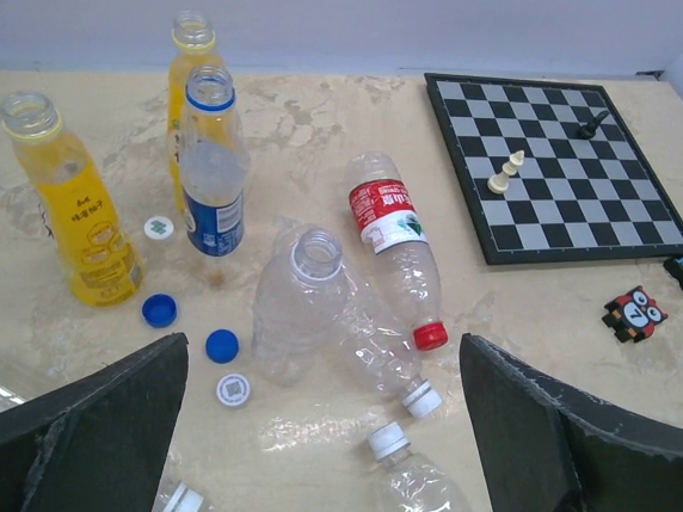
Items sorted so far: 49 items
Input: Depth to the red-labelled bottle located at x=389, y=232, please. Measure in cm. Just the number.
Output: 47.5
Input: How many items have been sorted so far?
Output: So far, 49 items have been sorted.
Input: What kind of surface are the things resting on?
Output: They are resting on a shiny beige surface with a mottled, marble-like pattern.
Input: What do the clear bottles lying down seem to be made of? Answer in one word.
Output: Plastic
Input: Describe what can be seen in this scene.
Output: Several empty bottles, some standing and some lying down, are spread over a table with loose caps among them. A black-and-white chessboard with a few pieces on it sits toward the back right, near a small owl-shaped item. Two dark gripper fingers reach in from the bottom of the view.
